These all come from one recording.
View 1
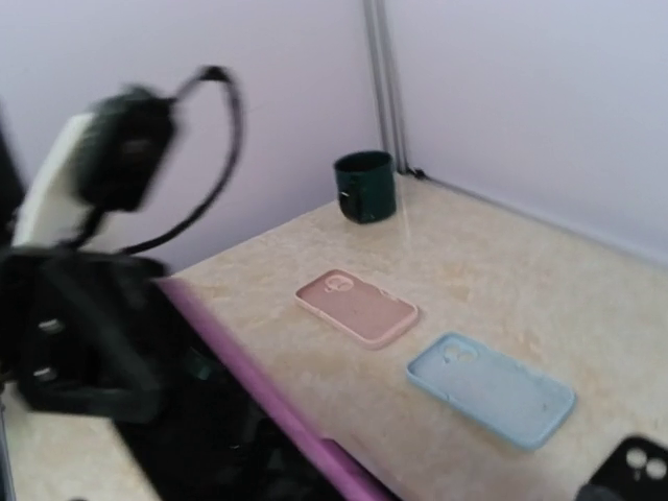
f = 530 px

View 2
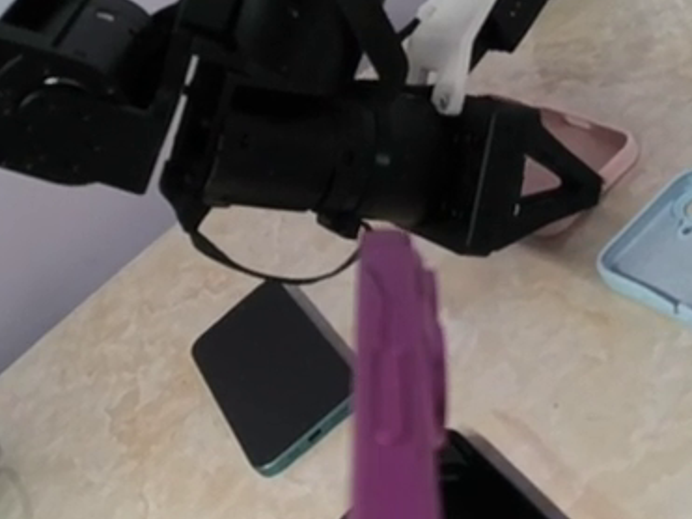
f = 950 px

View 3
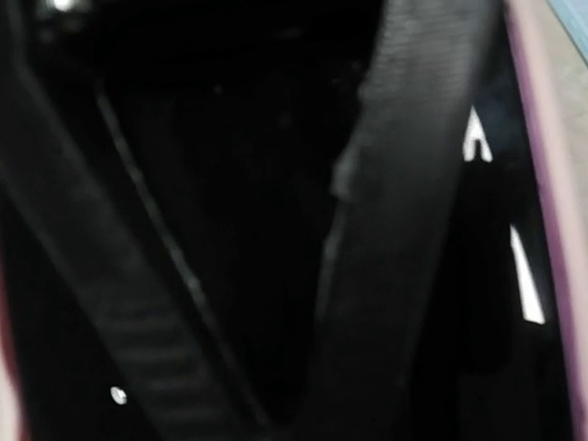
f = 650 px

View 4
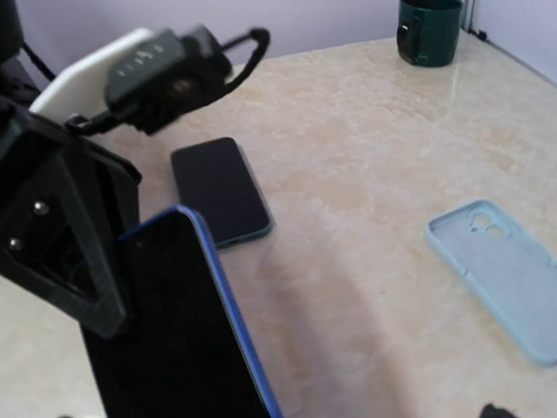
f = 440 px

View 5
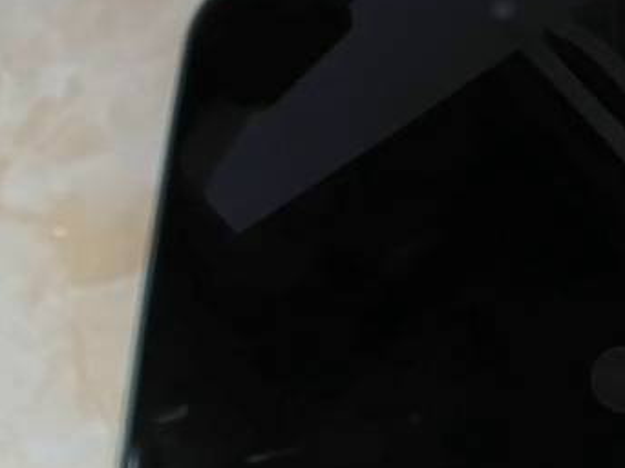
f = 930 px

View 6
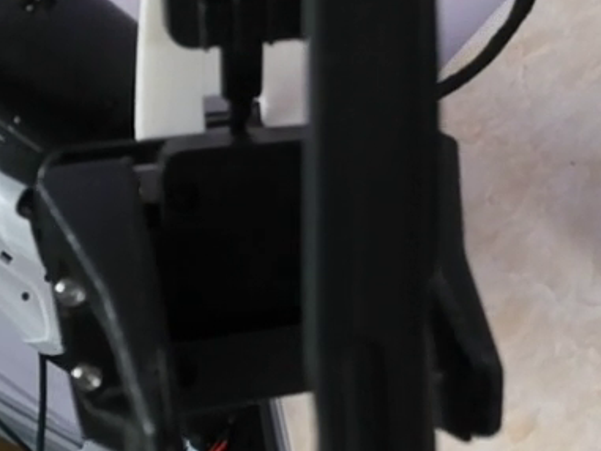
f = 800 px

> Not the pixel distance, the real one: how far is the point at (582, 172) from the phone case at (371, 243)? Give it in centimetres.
40.2 centimetres
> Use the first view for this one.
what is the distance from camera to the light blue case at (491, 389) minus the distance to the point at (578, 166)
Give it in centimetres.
-19.5 centimetres
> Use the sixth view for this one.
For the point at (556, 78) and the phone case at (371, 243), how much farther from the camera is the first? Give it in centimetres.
45.5 centimetres
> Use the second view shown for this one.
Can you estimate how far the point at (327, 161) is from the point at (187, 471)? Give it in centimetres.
21.5 centimetres
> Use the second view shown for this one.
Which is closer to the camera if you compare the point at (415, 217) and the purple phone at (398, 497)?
the purple phone at (398, 497)
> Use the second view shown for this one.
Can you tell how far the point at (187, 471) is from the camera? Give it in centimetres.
50.7 centimetres
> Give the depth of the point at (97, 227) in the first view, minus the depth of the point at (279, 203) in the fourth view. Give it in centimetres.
-17.2 centimetres
